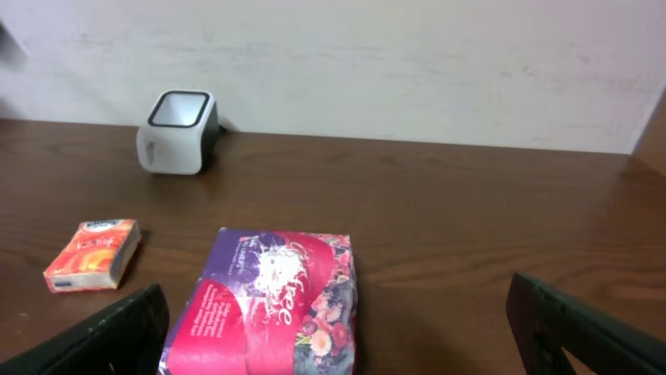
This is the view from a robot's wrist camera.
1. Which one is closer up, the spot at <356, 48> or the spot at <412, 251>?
the spot at <412, 251>
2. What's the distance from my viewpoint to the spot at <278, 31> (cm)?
50.7 centimetres
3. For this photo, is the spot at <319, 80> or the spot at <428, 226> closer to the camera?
the spot at <428, 226>
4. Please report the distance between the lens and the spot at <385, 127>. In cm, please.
58.7 centimetres
